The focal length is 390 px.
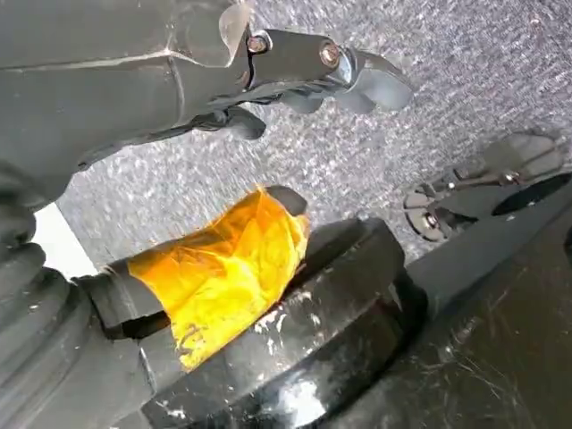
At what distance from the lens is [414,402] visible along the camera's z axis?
92 mm

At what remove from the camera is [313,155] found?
659 millimetres

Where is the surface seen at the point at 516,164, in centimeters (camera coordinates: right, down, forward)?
(29.2, -6.4, 46.6)

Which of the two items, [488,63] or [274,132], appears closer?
[488,63]

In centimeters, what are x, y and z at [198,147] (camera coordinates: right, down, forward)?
(-17.4, -13.4, 79.3)

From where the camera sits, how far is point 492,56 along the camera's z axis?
46.0 centimetres

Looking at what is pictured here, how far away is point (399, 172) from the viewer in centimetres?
58.6

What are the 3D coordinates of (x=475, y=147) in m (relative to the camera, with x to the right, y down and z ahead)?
(0.261, -0.092, 0.513)

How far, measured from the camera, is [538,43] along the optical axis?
429 mm

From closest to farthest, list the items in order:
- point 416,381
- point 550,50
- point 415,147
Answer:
point 416,381
point 550,50
point 415,147

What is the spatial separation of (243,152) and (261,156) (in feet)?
0.133

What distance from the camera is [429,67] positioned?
1.662 ft

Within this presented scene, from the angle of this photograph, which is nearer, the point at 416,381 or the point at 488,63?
the point at 416,381

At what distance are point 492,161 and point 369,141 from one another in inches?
7.20

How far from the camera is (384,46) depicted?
527 mm

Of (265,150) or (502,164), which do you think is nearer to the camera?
(502,164)

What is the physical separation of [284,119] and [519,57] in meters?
0.358

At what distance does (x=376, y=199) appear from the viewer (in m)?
0.625

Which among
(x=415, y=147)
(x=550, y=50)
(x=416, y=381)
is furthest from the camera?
(x=415, y=147)

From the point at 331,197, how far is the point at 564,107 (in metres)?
0.360

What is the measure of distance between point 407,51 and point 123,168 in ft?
2.366

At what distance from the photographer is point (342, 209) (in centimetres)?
66.8

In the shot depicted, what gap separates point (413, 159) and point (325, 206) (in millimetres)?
180
